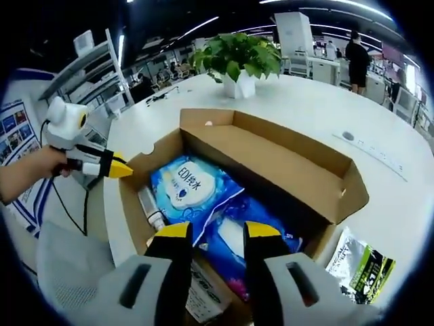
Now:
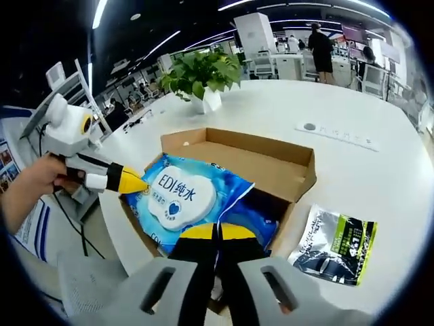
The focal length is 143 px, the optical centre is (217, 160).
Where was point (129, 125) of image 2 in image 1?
[152, 99]
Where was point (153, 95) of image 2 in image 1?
[183, 75]
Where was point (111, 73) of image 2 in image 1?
[143, 47]
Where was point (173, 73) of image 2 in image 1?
[208, 50]
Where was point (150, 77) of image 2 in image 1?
[182, 58]
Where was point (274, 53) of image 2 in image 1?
[311, 55]
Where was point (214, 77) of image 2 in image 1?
[251, 62]
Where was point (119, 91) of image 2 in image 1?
[148, 67]
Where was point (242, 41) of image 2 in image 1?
[280, 38]
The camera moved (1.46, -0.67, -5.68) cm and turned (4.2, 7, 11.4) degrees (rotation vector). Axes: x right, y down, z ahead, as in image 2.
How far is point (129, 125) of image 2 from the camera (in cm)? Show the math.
Same point in image 1: (152, 99)
Lens distortion: too large to triangulate
Depth by eye ≈ 106.1 cm
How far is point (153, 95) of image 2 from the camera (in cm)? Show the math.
Same point in image 1: (183, 75)
Lens distortion: too large to triangulate
Depth by eye ≈ 503.7 cm
